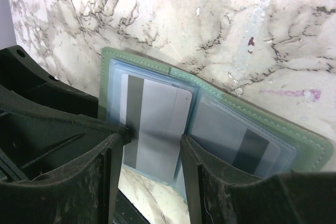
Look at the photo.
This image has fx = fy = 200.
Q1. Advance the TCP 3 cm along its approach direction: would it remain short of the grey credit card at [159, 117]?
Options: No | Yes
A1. No

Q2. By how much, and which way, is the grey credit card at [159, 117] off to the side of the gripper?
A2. right: 0.7 cm

